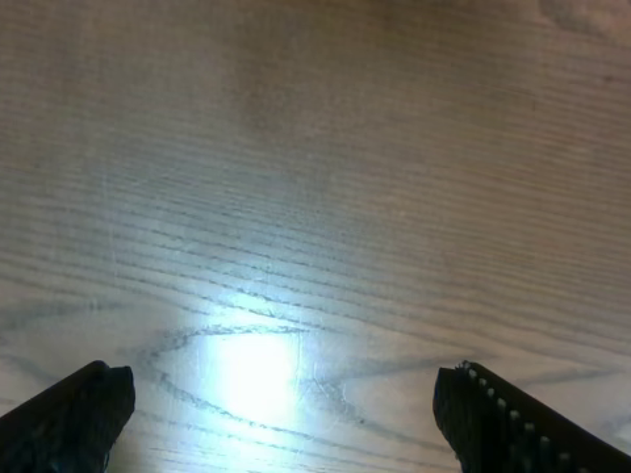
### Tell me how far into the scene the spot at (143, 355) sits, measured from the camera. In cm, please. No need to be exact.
The depth is 24 cm.

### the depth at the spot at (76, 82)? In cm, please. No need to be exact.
It's about 19 cm away.

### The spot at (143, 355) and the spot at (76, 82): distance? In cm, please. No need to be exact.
Looks like 15 cm.

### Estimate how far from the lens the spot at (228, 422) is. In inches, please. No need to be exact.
I'd estimate 10 in.

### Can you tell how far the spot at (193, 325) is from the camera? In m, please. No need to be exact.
The depth is 0.24 m.

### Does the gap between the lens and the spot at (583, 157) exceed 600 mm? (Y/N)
N

